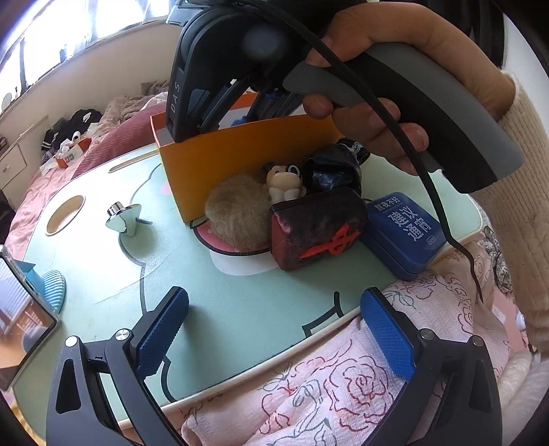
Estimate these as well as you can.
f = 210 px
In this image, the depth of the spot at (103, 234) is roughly 14.9cm.
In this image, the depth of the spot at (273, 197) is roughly 13.4cm.
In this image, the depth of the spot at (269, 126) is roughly 14.3cm.
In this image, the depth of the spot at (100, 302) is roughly 10.4cm.
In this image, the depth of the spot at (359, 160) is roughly 17.3cm.
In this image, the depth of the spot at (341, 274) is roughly 12.8cm.
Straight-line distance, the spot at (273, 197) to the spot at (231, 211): 2.8cm.
